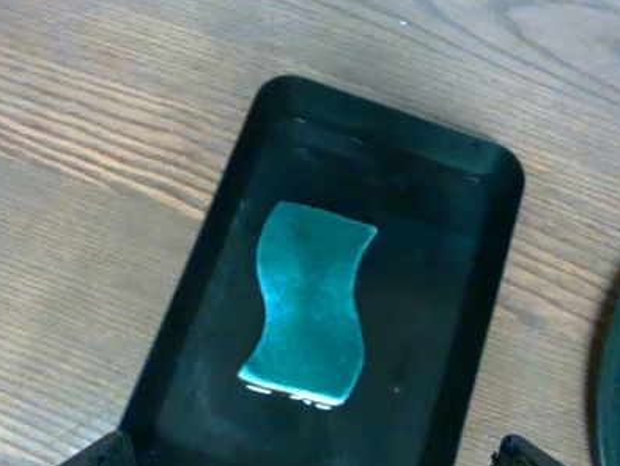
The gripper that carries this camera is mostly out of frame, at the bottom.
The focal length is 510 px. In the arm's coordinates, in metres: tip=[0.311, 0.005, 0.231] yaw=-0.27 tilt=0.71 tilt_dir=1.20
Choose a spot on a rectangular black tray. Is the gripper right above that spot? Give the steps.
Rectangular black tray: pixel (477, 177)
Where the gripper would land: (279, 427)
Error right in the image: about 0.137 m
Error up in the image: about 0.173 m
Image right, in the arm's axes = (cos(yaw), sin(yaw)) = (cos(-0.27), sin(-0.27)) = (0.964, -0.267)
Image up, in the arm's axes = (-sin(yaw), cos(yaw)) = (0.267, 0.964)
Move = error right * image right + error up * image up = 0.137 * (0.964, -0.267) + 0.173 * (0.267, 0.964) = (0.178, 0.130) m
Goal = tip + move = (0.311, 0.005) + (0.178, 0.130) = (0.489, 0.135) m
Length of the move = sqrt(0.178^2 + 0.130^2) = 0.220 m
Lined up (within 0.02 m)? 0.220 >= 0.02, so no
